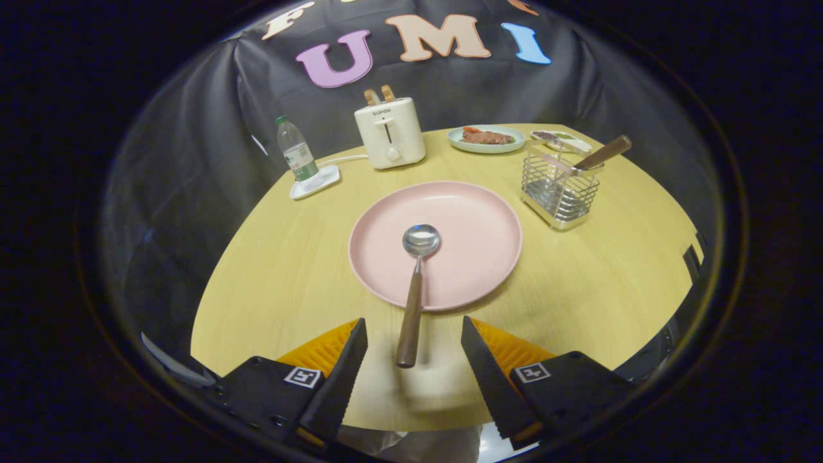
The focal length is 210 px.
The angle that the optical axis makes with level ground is 45°.
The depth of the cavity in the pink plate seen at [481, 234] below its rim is 0.024 metres.
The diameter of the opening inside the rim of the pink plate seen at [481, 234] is 0.203 metres.
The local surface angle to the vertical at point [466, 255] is 88°.
